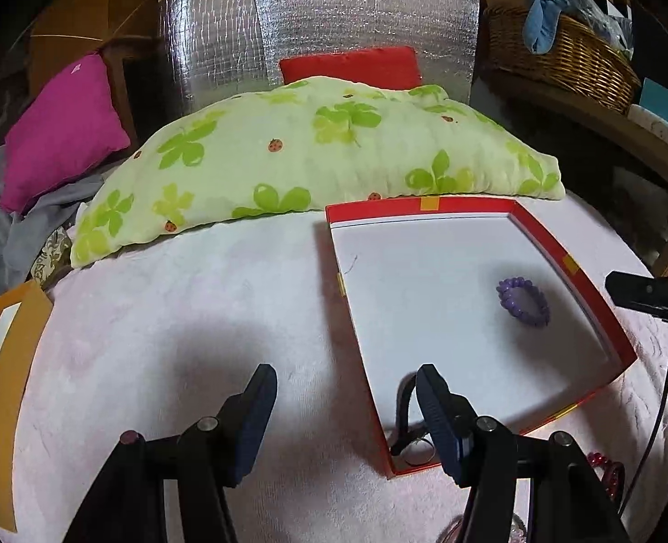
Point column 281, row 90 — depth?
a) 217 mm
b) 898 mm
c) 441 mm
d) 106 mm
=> c
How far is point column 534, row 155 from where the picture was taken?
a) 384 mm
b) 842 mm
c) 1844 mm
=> a
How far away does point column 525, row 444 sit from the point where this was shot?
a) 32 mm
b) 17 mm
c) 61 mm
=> c
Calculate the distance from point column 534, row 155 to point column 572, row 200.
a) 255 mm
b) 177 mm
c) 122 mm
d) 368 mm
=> b
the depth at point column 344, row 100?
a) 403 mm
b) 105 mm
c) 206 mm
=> a
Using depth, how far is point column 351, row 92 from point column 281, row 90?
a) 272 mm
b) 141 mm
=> b
